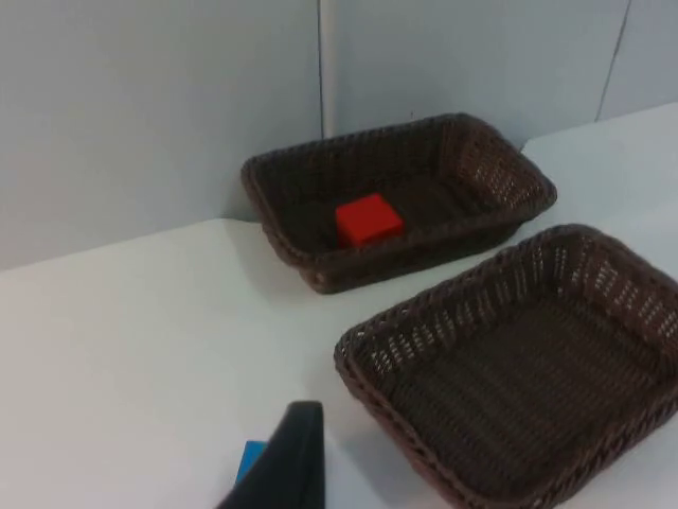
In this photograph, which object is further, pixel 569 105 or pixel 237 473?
pixel 569 105

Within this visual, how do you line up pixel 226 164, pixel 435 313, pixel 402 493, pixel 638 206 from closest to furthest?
pixel 402 493 < pixel 435 313 < pixel 226 164 < pixel 638 206

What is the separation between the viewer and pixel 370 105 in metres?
0.721

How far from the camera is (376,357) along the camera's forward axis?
0.527m

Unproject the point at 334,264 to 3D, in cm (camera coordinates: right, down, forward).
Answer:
(-0.8, -0.2, 57.6)

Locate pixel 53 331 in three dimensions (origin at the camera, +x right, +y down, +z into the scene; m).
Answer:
(-0.266, 0.059, 0.603)

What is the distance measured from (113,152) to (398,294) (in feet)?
1.009

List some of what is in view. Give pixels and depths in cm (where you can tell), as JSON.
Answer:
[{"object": "blue cube", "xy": [250, 462]}, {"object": "red cube", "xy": [369, 221], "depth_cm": 62.4}]

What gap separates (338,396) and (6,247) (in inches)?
14.34

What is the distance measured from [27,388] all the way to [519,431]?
1.333 ft

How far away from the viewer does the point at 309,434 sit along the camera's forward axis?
0.101m

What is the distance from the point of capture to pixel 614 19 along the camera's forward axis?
792 mm

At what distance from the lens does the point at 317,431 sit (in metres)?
0.104

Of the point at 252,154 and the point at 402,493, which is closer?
the point at 402,493

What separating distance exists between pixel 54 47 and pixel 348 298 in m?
0.337

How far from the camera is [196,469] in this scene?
1.627 ft

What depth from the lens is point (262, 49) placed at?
0.627 metres

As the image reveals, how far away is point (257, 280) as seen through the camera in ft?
2.151
